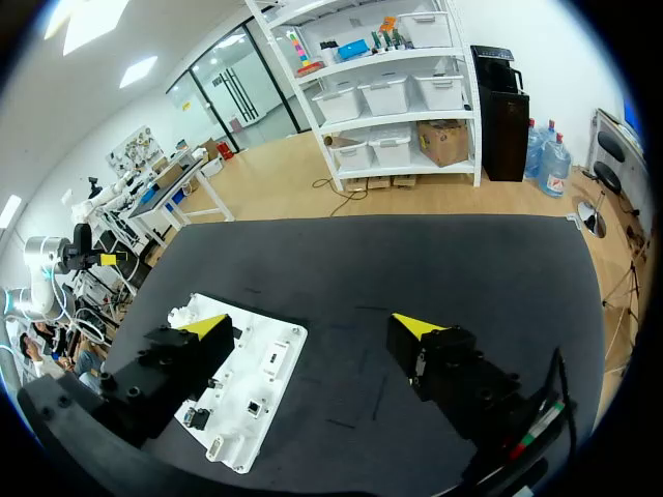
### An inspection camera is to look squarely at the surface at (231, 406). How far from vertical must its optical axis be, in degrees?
0°

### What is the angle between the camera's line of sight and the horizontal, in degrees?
45°

